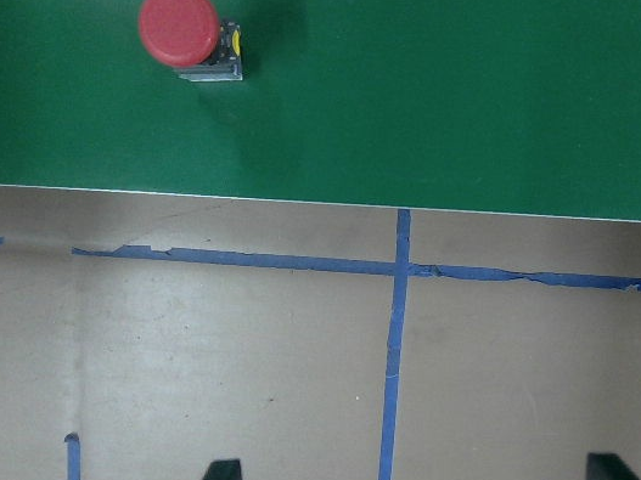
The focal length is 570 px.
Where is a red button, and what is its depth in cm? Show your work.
Location: (178, 18)
Opposite edges: (139, 25), (219, 25)
Size in pixels = 219 - 139 = 80 px
True size ≈ 4.1 cm
Distance = focal length · true size / size in pixels = 570 · 4.1 / 80 = 29.2 cm
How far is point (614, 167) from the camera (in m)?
0.352
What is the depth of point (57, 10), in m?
0.342
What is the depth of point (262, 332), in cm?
43.5
